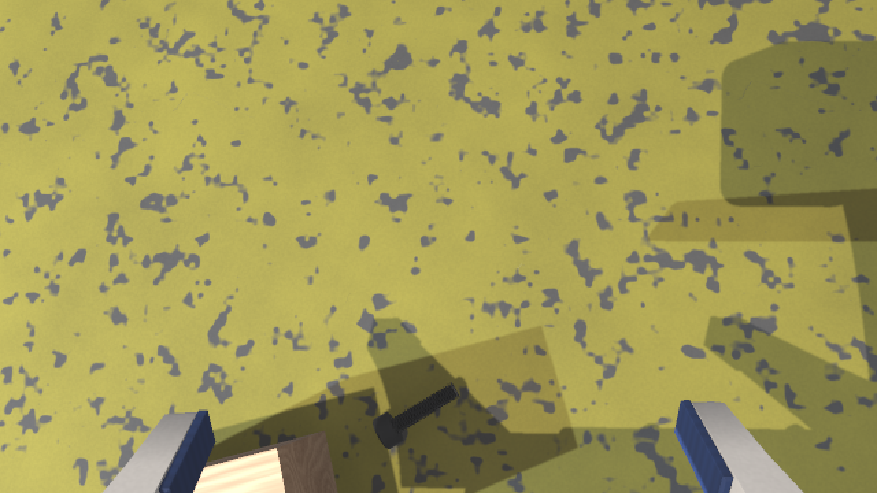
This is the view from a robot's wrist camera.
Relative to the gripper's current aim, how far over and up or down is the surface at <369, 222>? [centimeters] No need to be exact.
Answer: Roughly 2 centimetres to the left and 0 centimetres up.
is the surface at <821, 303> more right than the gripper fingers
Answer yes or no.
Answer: yes
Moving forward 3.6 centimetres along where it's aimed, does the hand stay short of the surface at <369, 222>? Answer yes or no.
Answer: yes
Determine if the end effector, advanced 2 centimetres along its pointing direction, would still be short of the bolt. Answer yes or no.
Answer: yes
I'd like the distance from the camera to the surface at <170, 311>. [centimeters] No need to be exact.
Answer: Depth: 19 centimetres.
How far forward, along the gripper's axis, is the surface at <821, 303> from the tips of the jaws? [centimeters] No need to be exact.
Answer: Estimated 6 centimetres.
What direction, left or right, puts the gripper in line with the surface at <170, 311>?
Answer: I'm going with left.
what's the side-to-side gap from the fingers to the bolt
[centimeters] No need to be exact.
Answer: Maybe 1 centimetre to the left.
